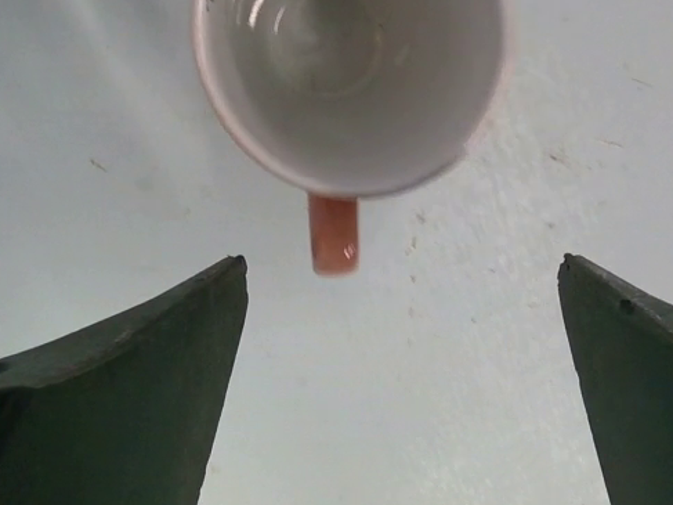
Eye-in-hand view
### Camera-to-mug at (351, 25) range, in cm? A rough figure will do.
That's 19 cm.

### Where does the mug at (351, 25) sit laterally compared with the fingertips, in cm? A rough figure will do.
2 cm to the left, roughly.

